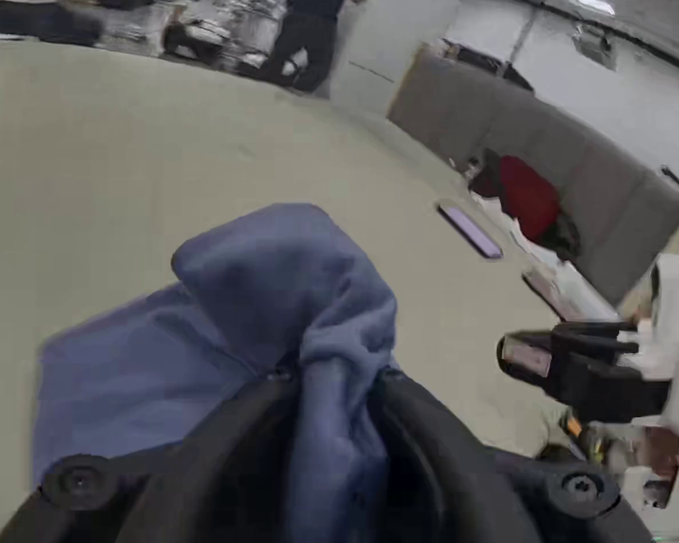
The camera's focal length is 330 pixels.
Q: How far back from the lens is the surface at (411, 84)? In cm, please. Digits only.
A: 109.9
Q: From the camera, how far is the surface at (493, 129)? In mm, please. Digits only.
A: 862
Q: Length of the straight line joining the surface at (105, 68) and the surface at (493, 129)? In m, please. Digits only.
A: 1.075
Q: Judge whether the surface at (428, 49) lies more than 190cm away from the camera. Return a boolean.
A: false
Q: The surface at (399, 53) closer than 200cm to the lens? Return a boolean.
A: false
